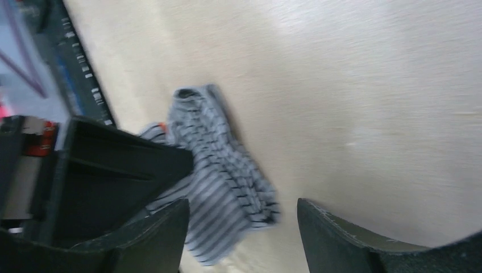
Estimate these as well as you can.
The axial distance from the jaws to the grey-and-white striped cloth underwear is 0.016 m.
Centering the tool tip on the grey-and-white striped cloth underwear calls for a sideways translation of 0.010 m to the left.
